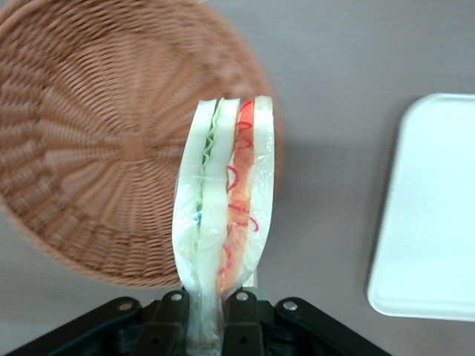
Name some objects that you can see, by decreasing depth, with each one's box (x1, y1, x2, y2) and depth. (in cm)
1. white plastic tray: [367, 94, 475, 321]; 34.6 cm
2. brown wicker basket: [0, 0, 272, 287]; 28.8 cm

